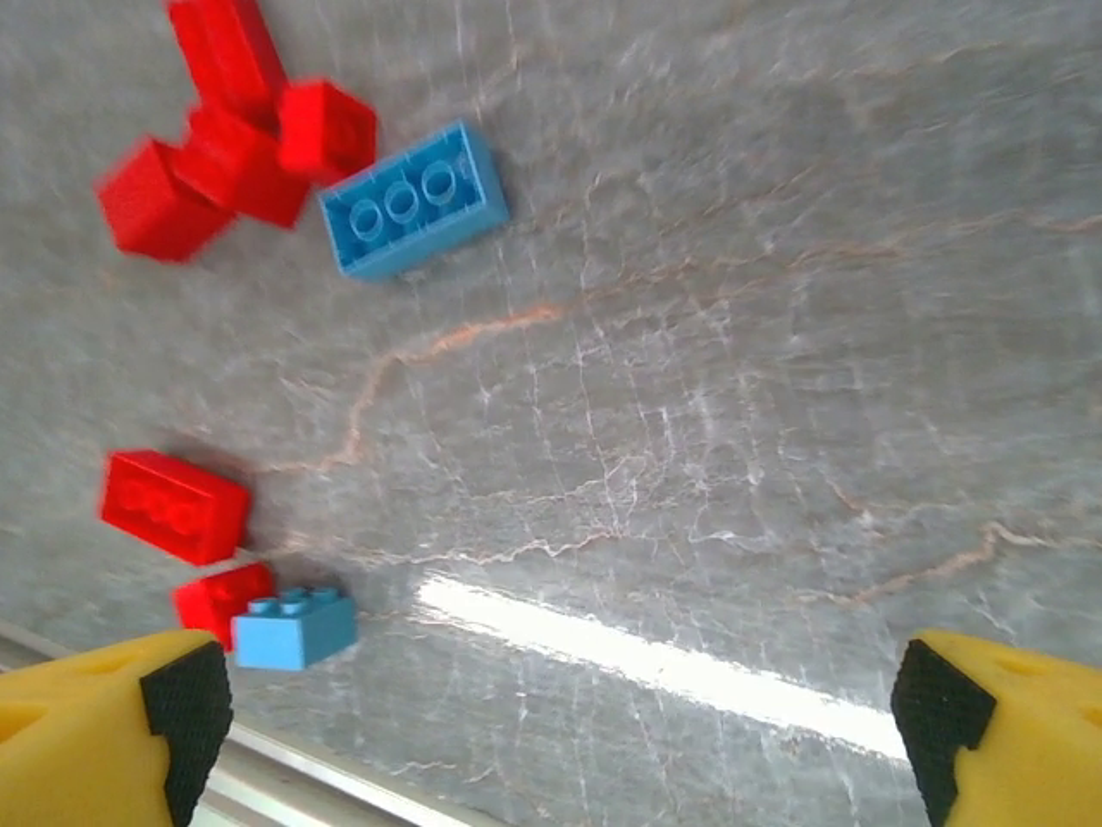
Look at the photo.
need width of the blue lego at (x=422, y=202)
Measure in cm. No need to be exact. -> Looks like 4 centimeters.
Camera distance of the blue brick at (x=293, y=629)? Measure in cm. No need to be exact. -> 25 centimeters or so.
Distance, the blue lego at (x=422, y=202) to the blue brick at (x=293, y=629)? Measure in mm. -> Straight line: 163 millimeters.
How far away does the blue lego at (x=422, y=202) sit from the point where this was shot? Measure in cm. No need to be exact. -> That's 24 centimeters.
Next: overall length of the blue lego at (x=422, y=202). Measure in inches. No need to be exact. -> Estimated 3 inches.
